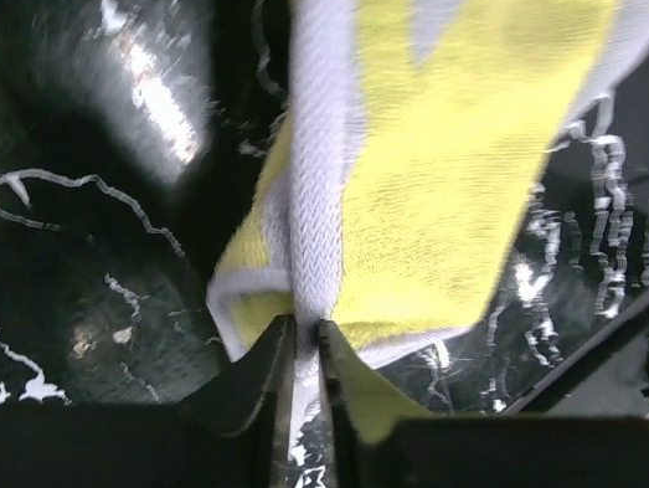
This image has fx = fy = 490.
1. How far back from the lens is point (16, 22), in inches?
4.7 in
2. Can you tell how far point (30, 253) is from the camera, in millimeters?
138 mm
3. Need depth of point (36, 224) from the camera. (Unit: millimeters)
136 mm
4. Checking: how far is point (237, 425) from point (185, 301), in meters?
0.109 m
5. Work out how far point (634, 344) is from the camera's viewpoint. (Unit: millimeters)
363 mm
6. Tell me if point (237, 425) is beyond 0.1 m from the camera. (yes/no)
No
